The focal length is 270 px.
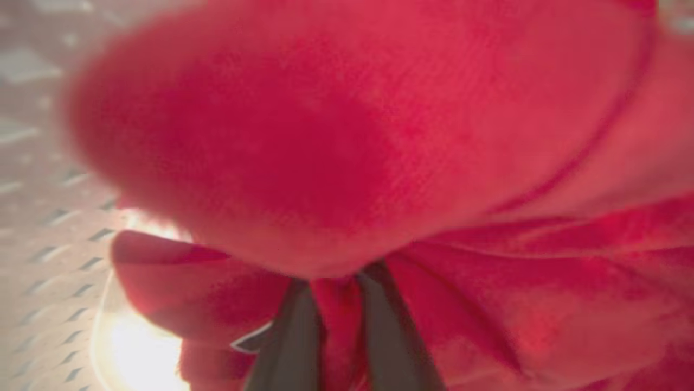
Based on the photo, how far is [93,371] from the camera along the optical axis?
0.130 metres

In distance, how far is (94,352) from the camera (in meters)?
0.130

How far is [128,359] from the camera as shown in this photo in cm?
13.9

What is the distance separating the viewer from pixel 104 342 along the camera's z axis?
13.2cm

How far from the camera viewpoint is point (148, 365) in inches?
5.62

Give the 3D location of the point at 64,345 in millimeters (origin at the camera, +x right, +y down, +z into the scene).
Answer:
(-137, 67, 117)

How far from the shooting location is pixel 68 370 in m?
0.119

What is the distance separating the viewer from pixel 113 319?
0.131 m

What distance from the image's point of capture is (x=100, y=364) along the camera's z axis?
0.132 metres

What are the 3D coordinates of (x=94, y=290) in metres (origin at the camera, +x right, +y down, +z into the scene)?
(-0.121, 0.040, 0.119)

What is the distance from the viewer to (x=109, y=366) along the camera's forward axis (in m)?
0.135
